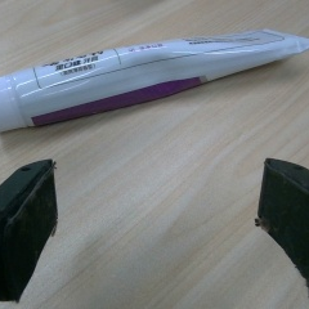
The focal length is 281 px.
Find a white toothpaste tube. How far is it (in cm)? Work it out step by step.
Position in the image: (134, 72)
Edges: (139, 45), (152, 99)
Apparent size = sqrt((152 - 139)**2 + (99 - 45)**2) = 56 px
True size ~ 3.1 cm
Distance = focal length * true size / apparent size = 281 * 3.1 / 56 = 15.6 cm
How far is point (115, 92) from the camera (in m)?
0.15
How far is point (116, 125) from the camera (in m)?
0.16
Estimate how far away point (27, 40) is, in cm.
20.1
